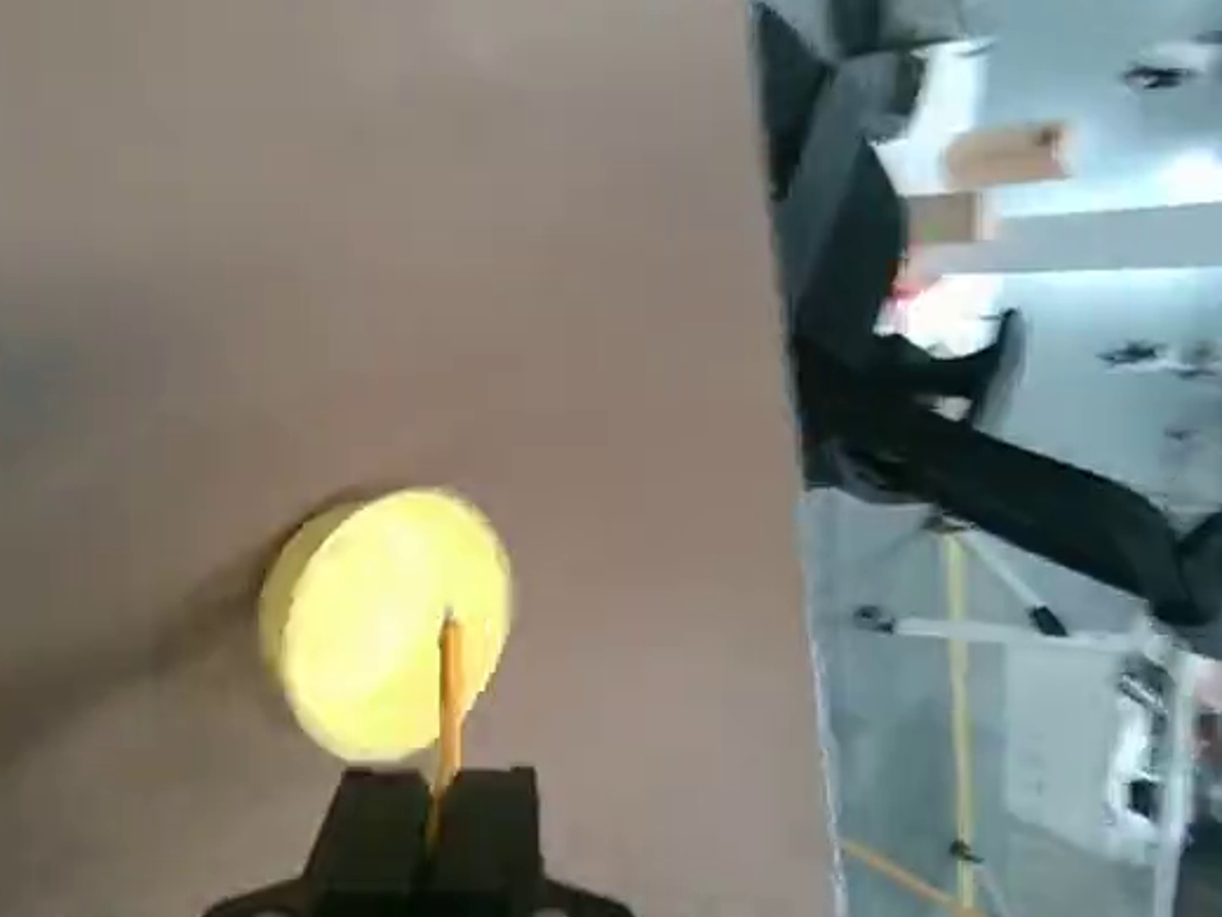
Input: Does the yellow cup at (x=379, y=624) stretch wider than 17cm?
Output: No
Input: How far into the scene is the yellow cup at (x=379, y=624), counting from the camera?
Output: 43.5cm
